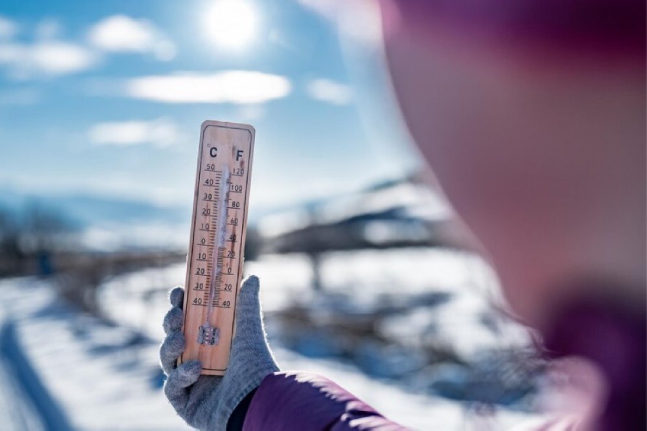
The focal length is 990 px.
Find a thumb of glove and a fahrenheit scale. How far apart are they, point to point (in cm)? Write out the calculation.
Thumb of glove: pixel (249, 312), depth ~ 78.2 cm
Fahrenheit scale: pixel (217, 243), depth ~ 78.0 cm
Difference in the image plane ~ 6.0 cm
Depth difference = 78.2 - 78.0 = 0.2 cm
Total distance = sqrt(difference in the image plane**2 + depth difference**2) = sqrt(6.0**2 + 0.2**2) = 6.0 cm
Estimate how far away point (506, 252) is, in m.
0.447
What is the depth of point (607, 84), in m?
0.428
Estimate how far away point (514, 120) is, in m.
0.438
